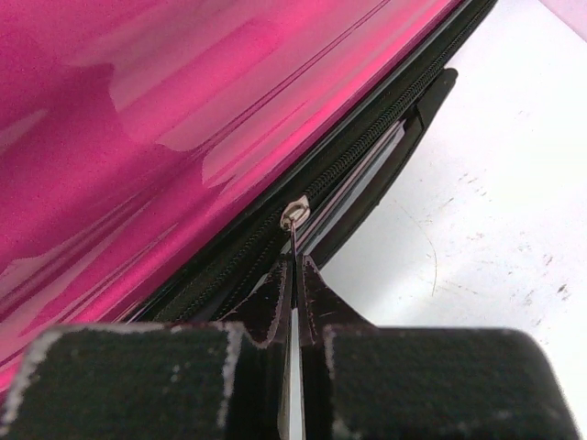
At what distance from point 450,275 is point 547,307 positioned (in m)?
0.081

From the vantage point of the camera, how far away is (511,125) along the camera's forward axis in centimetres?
33.2

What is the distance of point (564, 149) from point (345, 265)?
9.68 inches

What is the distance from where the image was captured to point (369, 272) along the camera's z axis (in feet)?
0.869

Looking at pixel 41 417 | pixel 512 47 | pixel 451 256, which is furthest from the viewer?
pixel 512 47

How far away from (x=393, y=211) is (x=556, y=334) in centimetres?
15.3

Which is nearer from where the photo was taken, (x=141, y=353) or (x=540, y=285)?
(x=141, y=353)

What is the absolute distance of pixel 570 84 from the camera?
14.40 inches

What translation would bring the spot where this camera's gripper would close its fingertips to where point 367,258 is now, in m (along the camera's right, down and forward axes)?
(0.056, 0.015, 0.119)

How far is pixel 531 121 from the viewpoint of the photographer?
1.110 feet

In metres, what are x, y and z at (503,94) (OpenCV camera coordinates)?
(0.202, -0.117, 0.345)

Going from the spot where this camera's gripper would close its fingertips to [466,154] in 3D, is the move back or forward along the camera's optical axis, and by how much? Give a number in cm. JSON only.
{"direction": "forward", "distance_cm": 16.1}

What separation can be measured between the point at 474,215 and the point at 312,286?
233 millimetres

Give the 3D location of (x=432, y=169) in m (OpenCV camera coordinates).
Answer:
(0.116, -0.040, 0.301)

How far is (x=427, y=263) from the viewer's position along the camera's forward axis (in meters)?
0.272

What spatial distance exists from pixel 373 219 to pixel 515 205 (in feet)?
0.416

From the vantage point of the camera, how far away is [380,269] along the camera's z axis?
26.6cm

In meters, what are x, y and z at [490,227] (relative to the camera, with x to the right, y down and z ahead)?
(0.159, 0.009, 0.289)

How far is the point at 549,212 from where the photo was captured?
0.304 metres

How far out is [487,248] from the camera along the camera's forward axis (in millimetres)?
282

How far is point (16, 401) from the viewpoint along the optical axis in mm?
32

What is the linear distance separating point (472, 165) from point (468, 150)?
0.047 ft

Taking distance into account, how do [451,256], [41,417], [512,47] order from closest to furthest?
1. [41,417]
2. [451,256]
3. [512,47]

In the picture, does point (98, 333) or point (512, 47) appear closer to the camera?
point (98, 333)

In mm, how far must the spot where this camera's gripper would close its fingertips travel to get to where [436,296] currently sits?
161

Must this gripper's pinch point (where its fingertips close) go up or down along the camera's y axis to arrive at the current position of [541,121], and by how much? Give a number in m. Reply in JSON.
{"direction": "up", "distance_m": 0.107}

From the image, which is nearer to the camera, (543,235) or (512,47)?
(543,235)
